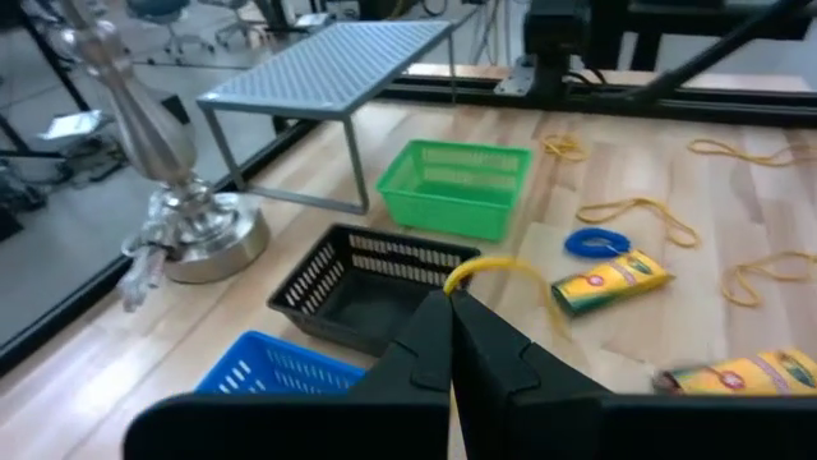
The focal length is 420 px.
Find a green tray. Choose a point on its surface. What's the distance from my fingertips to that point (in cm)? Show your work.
Where the fingertips would meet: at (450, 306), depth ~ 11.0 cm
Green tray: at (449, 185), depth ~ 52.3 cm
Forward = object depth - fingertip depth = 52.3 - 11.0 = 41.3 cm
Right of the fingertips ~ 3.8 cm
Down from the fingertips ~ -8.0 cm
Straight-line distance = sqrt(forward**2 + right**2 + down**2) = sqrt(41.3**2 + 3.8**2 + (-8.0)**2) = 42.2 cm
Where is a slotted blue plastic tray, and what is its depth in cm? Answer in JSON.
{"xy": [264, 364], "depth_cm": 32.4}
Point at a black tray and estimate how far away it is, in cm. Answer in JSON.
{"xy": [350, 295], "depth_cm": 40.6}
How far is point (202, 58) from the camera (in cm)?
430.1
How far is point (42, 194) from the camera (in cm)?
235.0
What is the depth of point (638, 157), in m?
0.53
